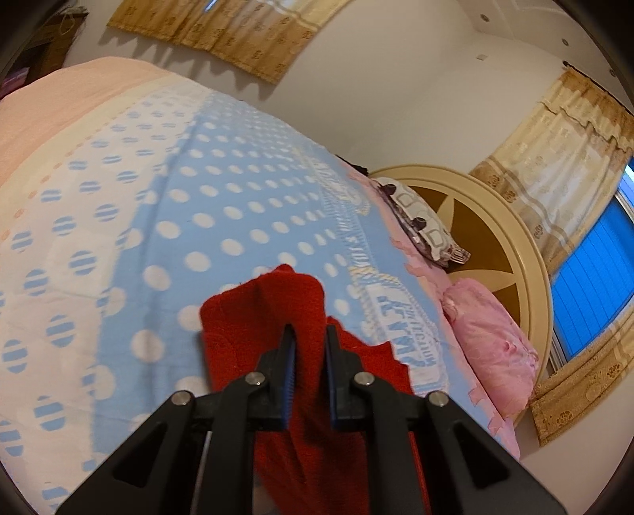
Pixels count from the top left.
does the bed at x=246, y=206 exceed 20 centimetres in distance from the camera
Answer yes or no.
Yes.
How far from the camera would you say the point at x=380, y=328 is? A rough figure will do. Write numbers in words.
Forty-two centimetres.
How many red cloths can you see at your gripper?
One
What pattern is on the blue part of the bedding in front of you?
White polka dots
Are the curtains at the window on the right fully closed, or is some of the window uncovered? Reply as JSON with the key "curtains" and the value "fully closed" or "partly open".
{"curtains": "partly open"}
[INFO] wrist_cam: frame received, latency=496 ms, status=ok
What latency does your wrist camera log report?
496 ms
